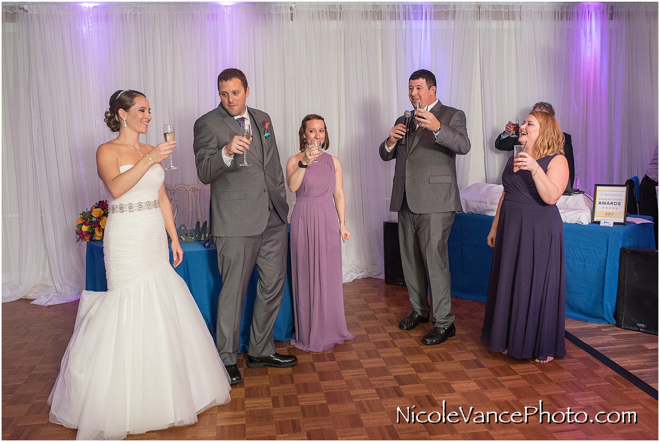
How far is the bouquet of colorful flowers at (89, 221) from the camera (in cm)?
380.3
